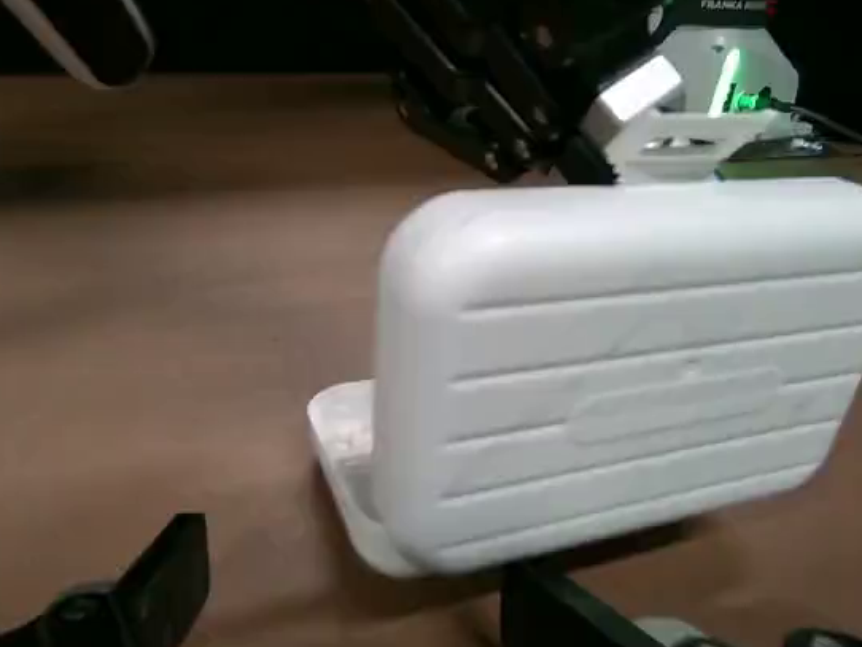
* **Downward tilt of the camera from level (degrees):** 28
